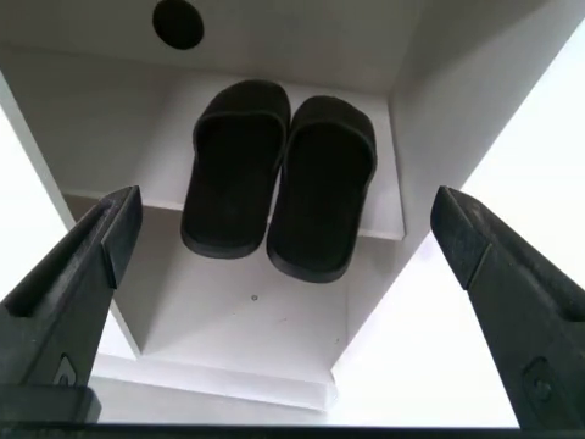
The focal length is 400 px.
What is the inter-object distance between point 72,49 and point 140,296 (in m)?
0.331

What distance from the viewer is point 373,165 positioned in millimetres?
359

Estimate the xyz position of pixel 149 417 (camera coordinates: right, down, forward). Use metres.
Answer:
(-0.206, 0.286, 0.558)

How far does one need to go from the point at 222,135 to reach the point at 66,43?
0.890 ft

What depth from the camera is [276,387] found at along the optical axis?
51.0cm

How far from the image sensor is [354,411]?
1.841ft

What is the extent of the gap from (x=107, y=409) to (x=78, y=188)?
0.372 meters

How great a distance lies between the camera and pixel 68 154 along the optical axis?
38.1 centimetres

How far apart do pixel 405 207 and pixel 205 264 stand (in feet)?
1.065

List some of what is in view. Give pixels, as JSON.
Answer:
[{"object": "black slippers", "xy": [243, 177]}]

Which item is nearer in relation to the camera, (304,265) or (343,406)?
(304,265)

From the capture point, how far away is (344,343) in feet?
1.756

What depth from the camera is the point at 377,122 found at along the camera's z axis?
459 millimetres

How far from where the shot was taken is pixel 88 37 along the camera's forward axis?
1.487ft

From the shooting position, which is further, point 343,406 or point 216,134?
point 343,406

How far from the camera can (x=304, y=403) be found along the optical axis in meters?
0.526

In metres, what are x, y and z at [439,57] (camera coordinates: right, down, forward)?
(0.124, -0.137, 0.346)
